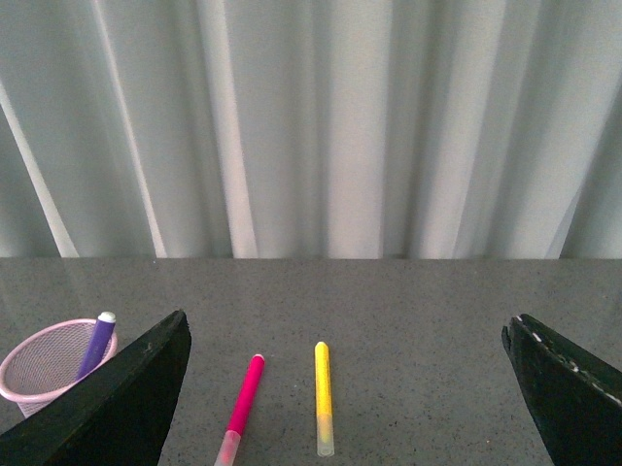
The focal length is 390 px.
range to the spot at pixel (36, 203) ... 624 mm
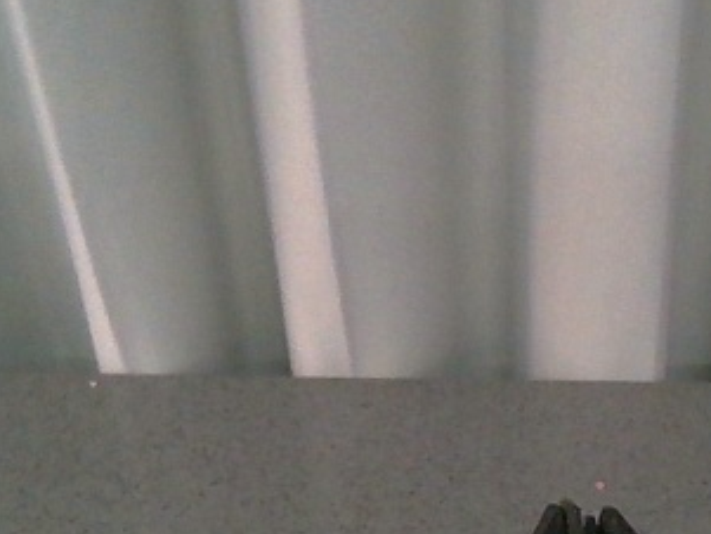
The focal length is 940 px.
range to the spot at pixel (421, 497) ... 514 mm
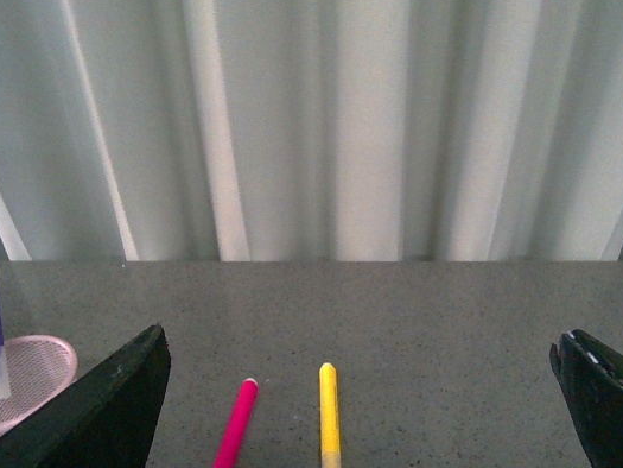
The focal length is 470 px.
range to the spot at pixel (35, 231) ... 648 mm
